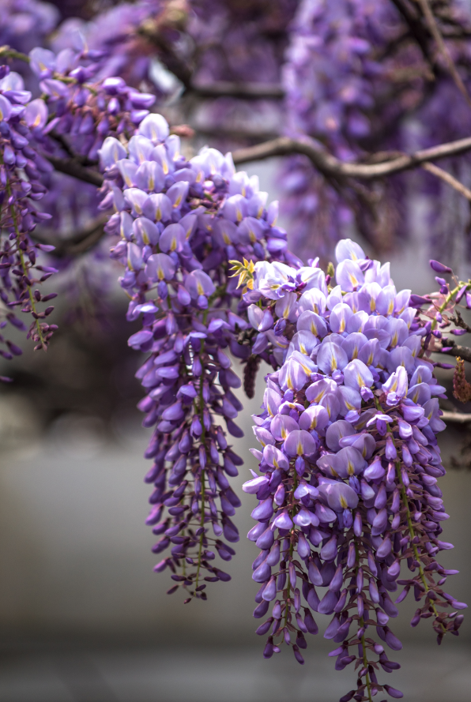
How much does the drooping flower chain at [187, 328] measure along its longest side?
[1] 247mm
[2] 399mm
[1]
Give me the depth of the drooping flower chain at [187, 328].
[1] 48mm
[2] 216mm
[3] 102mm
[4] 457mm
[4]
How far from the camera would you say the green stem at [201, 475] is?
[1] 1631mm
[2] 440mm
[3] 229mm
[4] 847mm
[2]
